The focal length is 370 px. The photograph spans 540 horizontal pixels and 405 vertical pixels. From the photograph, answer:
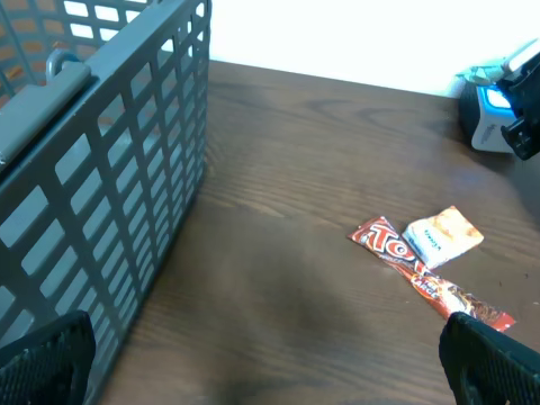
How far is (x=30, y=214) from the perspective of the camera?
150 mm

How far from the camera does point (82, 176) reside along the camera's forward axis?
0.575 ft

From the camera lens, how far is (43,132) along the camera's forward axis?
5.02 inches

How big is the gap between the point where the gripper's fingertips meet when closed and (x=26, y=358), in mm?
52

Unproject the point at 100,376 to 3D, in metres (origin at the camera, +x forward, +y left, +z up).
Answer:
(0.299, 0.141, -0.145)

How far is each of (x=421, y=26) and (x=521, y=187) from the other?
28.9 cm

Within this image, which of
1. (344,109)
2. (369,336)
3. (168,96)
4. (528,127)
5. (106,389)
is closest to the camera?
(168,96)

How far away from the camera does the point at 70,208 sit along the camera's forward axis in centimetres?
17.5

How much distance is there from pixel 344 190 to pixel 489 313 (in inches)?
8.41

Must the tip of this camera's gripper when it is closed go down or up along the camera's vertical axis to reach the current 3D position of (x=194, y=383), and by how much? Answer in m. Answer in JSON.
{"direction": "down", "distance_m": 0.129}

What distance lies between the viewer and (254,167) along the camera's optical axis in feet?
1.665

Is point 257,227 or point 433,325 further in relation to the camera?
point 257,227

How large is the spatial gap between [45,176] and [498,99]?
586 millimetres

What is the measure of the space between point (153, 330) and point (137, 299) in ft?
0.137

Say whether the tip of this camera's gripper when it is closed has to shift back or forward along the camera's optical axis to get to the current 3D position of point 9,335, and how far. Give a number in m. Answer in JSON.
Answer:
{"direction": "forward", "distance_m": 0.059}

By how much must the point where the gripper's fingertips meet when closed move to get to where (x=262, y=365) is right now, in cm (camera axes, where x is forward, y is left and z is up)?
(24.4, 0.5, -11.8)

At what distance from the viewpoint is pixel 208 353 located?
0.343 meters

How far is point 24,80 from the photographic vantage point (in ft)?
1.432

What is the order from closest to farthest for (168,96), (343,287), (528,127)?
(168,96) < (343,287) < (528,127)

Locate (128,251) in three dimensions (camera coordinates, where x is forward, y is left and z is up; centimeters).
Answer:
(26.9, 10.5, -3.6)

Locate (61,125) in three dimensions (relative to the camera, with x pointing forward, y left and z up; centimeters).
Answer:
(13.1, 7.6, 2.8)

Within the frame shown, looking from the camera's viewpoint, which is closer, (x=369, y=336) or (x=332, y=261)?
(x=369, y=336)

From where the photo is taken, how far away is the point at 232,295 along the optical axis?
0.383 metres

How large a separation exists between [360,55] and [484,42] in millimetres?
190

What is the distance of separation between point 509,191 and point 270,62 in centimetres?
44.4

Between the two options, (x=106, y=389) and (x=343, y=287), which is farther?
(x=343, y=287)

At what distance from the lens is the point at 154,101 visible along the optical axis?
249 mm
